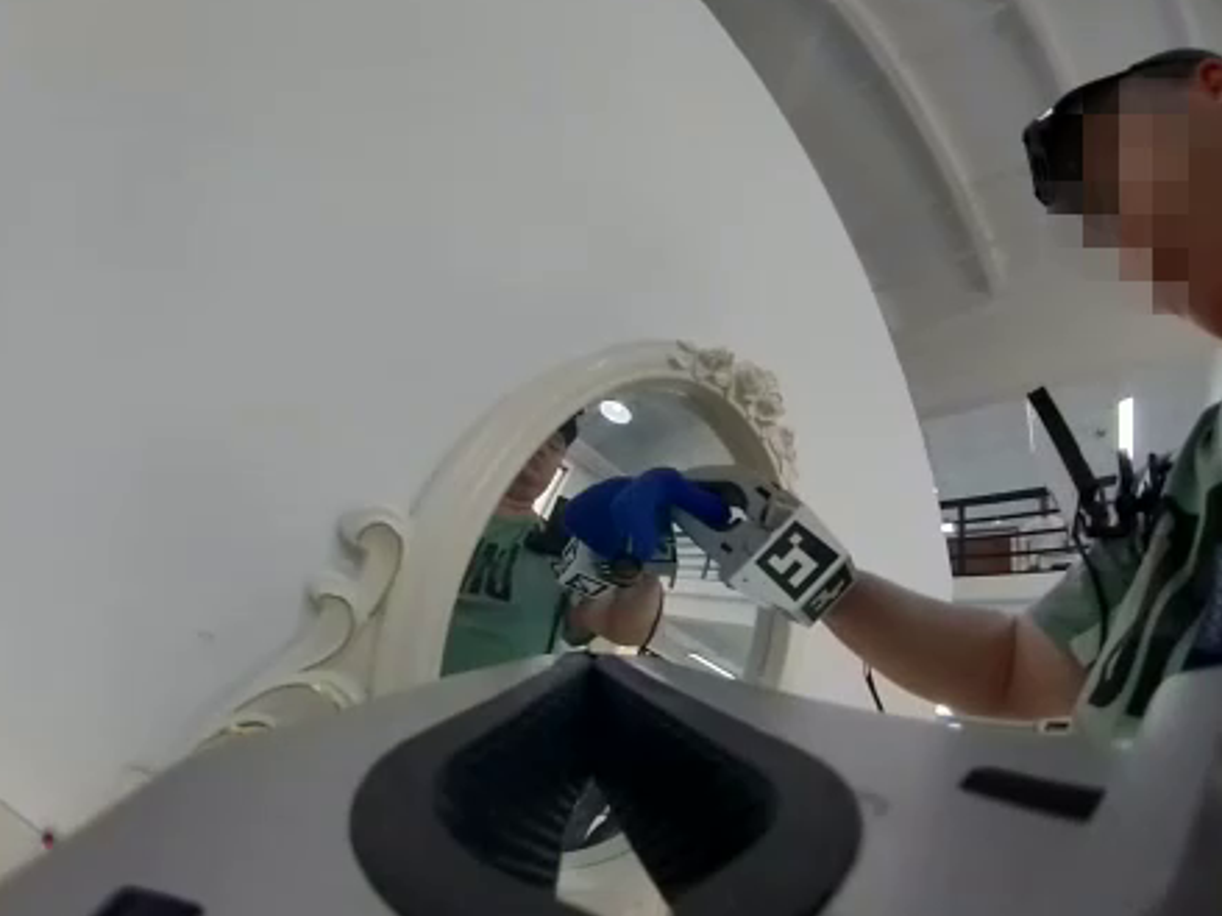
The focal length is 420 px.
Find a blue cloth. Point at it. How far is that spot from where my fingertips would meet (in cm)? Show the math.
Where the fingertips would meet: pixel (619, 639), depth: about 11.0 cm
Blue cloth: pixel (622, 516), depth: about 40.4 cm
Ahead = object depth - fingertip depth = 40.4 - 11.0 = 29.4 cm
Right of the fingertips: about 2.2 cm
Down from the fingertips: about 1.5 cm
Distance = sqrt(ahead^2 + right^2 + down^2) = sqrt(29.4^2 + 2.2^2 + 1.5^2) = 29.5 cm
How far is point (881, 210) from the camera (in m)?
3.575
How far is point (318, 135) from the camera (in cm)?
32.4
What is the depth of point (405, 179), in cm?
37.2
